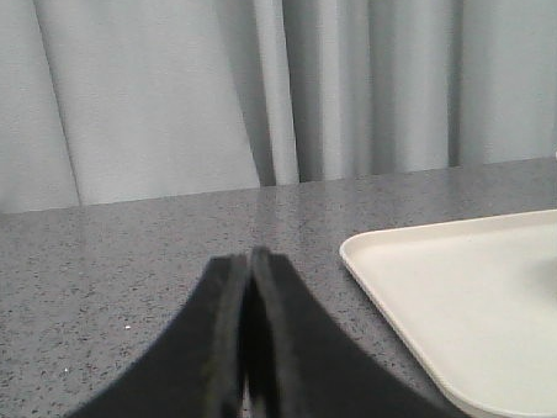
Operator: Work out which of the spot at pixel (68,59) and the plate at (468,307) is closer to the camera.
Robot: plate at (468,307)
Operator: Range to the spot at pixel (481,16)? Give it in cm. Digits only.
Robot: 67.6
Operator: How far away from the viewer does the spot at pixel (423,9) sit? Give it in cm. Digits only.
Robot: 63.1
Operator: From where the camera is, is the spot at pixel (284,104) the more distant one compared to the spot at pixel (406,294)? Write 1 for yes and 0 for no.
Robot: 1
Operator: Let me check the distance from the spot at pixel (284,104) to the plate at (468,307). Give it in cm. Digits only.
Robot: 33.3
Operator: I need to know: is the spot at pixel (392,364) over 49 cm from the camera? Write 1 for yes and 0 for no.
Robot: 0
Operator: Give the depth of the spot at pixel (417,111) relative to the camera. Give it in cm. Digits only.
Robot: 66.8
